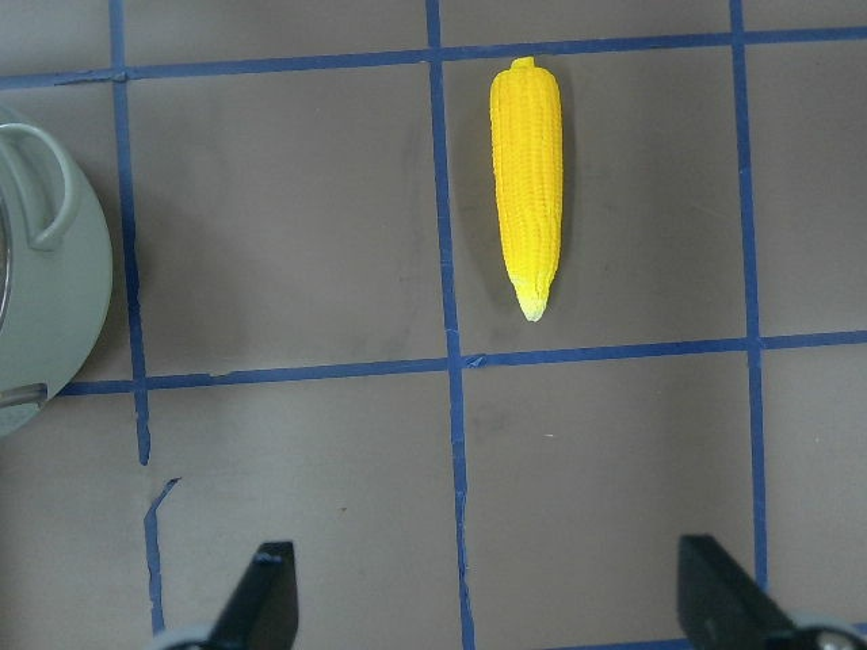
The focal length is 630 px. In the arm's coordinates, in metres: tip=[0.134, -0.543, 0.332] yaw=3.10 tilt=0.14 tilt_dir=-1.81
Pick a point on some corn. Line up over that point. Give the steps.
Corn: pixel (524, 94)
Spot straight below the gripper: (445, 413)
Gap right in the image ≈ 0.059 m
Gap up in the image ≈ 0.229 m
Image right, in the arm's axes = (cos(yaw), sin(yaw)) = (cos(3.10), sin(3.10)) = (-0.999, 0.042)
Image up, in the arm's axes = (-sin(yaw), cos(yaw)) = (-0.042, -0.999)
Move = gap right × image right + gap up × image up = 0.059 × (-0.999, 0.042) + 0.229 × (-0.042, -0.999) = (-0.069, -0.226) m
New position = tip + move = (0.134, -0.543) + (-0.069, -0.226) = (0.065, -0.769) m
Length of the move = √((-0.069)² + (-0.226)²) = 0.236 m
Already lined up (within 0.02 m)? 0.236 ≥ 0.02, so no
